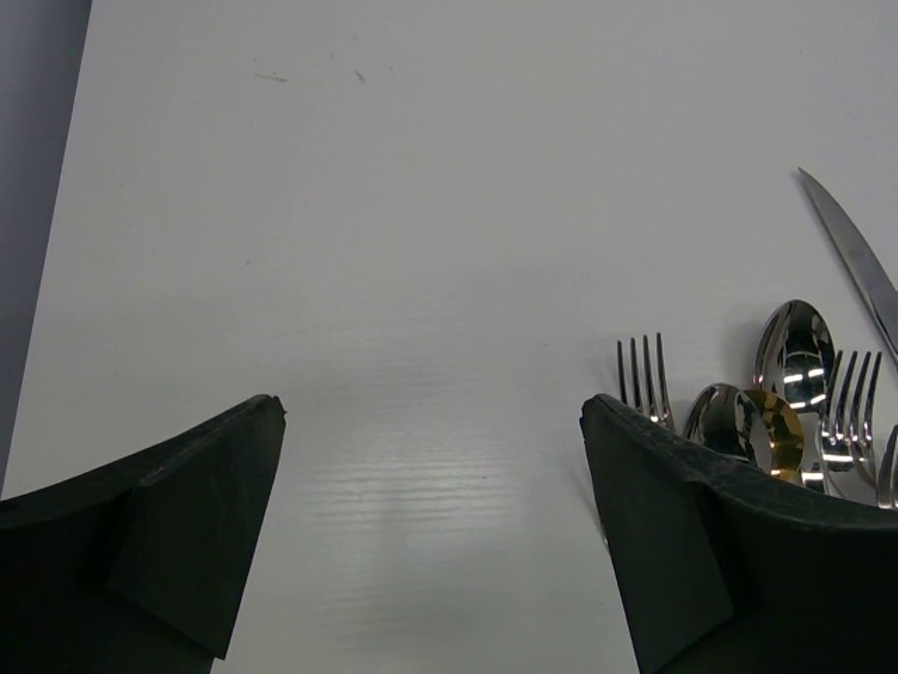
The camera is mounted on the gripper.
The along-axis distance from the fingertips to the fork located at (846, 427) works out to 5 centimetres.
The side offset from the fingertips to the silver knife works out to 23 centimetres right.
To bring the tool in line with the fork located at (846, 427), nudge it right.
